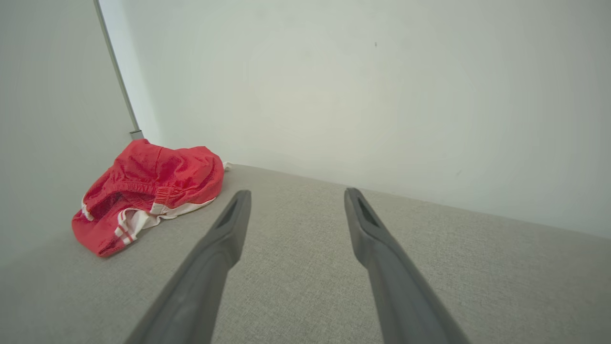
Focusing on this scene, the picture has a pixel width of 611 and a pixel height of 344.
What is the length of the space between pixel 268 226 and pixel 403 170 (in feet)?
1.208

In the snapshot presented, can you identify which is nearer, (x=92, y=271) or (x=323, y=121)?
(x=92, y=271)

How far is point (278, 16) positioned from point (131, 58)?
2.489ft

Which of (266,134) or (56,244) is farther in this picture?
(266,134)

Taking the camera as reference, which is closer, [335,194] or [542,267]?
[542,267]

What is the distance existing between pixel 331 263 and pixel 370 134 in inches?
15.22

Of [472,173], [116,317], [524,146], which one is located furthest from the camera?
[472,173]

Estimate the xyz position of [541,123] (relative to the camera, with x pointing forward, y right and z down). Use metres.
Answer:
(0.388, 0.407, -0.117)

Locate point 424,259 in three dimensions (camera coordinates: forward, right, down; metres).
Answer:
(0.251, 0.128, 0.075)

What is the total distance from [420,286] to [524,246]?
296mm

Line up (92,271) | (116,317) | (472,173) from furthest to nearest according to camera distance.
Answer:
1. (472,173)
2. (92,271)
3. (116,317)

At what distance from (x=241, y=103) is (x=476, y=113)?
1.988ft

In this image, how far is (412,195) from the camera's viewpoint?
55.5 cm

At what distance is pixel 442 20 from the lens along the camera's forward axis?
1.327 ft

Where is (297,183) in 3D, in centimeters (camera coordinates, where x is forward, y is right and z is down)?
(45.2, -1.9, -1.4)

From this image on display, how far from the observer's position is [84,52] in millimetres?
772

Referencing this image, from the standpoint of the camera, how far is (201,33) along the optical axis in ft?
2.290

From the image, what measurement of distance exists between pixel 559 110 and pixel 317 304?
0.501 metres

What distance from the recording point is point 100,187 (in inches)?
14.59

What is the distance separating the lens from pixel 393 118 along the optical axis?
512 mm

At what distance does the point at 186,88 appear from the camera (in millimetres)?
823

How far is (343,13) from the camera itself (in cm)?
48.3

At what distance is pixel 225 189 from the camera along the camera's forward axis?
44.4 centimetres
